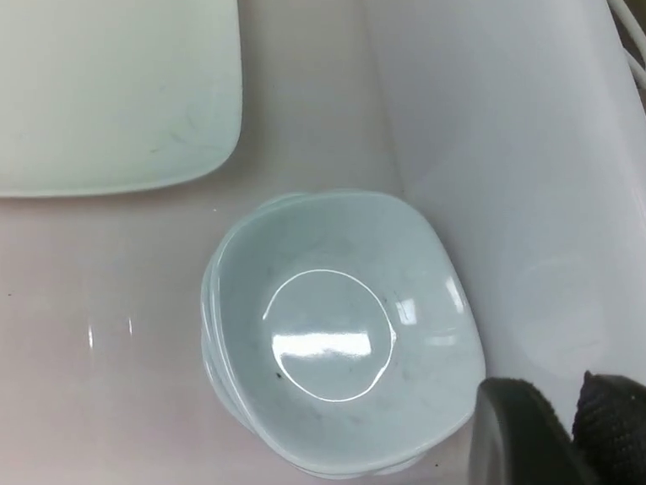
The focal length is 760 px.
depth to pixel (27, 102) (cm): 37.5
camera range to pixel (476, 108) (cm): 38.0
depth reading for pixel (247, 269) (cm): 35.5
camera range to pixel (480, 438) (cm): 11.5
